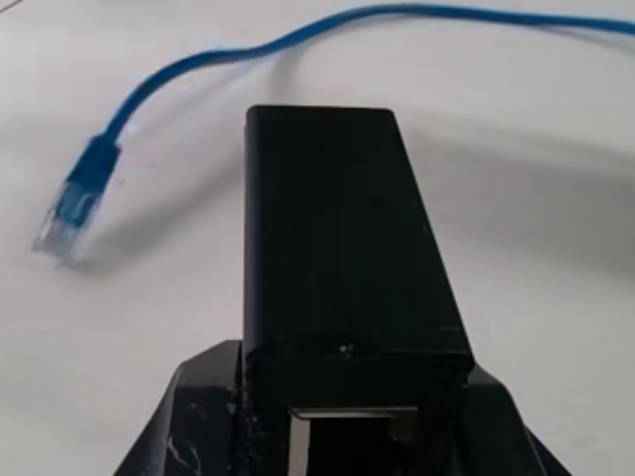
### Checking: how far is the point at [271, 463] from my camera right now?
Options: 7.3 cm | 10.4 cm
7.3 cm

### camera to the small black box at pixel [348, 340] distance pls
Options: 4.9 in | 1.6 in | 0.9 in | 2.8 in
2.8 in

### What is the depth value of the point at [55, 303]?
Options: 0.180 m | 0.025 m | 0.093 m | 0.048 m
0.180 m

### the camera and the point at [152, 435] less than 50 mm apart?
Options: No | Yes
No

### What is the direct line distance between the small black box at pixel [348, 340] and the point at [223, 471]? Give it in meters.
0.017 m

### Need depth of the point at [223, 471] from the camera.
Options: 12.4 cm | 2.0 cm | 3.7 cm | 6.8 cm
6.8 cm

